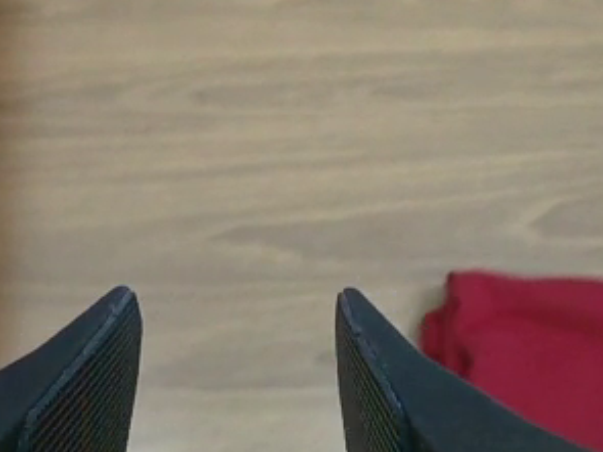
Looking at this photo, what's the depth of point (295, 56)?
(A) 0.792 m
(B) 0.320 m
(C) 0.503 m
C

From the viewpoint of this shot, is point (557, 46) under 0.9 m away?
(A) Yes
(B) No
A

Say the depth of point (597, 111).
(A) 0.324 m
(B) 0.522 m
B

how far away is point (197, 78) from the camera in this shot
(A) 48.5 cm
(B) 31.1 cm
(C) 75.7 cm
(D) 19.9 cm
A

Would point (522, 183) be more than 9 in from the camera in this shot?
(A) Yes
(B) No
A

